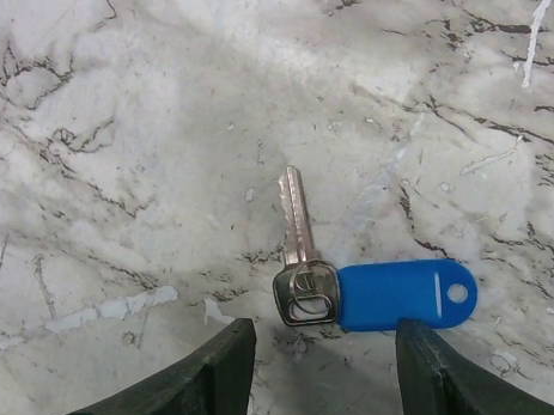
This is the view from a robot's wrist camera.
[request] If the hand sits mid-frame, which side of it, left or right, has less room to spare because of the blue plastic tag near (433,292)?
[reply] right
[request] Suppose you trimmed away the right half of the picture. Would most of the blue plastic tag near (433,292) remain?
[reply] no
